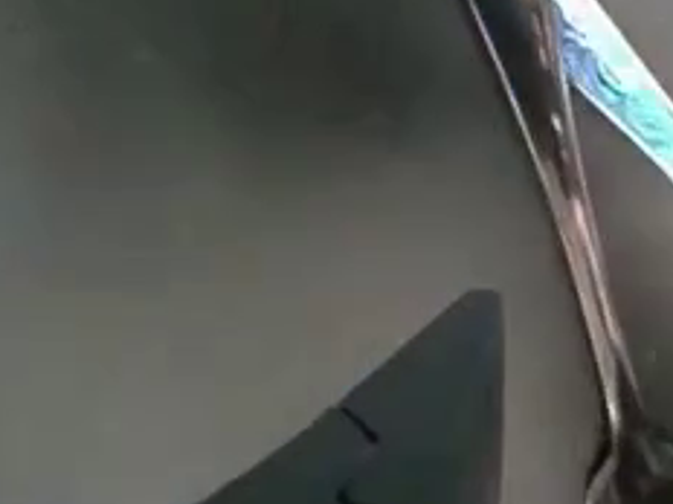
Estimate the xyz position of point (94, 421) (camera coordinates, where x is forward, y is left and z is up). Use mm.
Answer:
(158, 36, -26)

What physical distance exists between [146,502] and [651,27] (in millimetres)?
110

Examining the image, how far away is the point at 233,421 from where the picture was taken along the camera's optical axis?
0.16 meters

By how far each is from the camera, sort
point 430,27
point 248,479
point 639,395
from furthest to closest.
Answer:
point 639,395
point 430,27
point 248,479

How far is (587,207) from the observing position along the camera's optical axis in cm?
14.3

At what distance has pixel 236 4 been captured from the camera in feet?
0.43

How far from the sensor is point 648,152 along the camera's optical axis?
13.9cm

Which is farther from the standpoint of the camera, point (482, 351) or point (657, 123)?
point (657, 123)

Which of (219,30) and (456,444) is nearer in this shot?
(456,444)

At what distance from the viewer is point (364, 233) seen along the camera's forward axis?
145 millimetres

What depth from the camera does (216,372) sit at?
0.506 ft

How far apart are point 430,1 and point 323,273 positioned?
4.5cm

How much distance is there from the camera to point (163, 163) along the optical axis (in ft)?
0.47

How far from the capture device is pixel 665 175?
140 mm

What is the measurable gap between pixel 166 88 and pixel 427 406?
3.03 inches

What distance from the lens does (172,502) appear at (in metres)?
0.16

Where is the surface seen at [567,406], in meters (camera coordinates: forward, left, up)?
(0.156, -0.039, -0.026)

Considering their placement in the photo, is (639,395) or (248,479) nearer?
(248,479)

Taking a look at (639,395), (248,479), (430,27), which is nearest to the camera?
(248,479)

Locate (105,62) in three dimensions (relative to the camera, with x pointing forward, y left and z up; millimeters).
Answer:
(136, 31, 27)

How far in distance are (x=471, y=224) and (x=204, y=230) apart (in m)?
0.04

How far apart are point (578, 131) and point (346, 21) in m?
0.04
